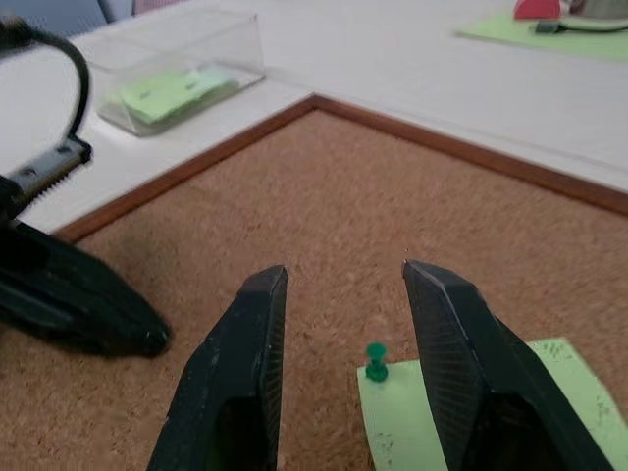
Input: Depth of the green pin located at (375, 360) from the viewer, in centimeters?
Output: Around 12.6 centimeters.
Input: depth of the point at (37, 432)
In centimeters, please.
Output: Around 12.8 centimeters.
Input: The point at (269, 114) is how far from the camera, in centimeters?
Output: Around 31.2 centimeters.
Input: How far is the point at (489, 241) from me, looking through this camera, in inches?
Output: Around 6.8 inches.
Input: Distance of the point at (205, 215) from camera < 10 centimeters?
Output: No.
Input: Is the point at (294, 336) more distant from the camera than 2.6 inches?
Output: Yes.
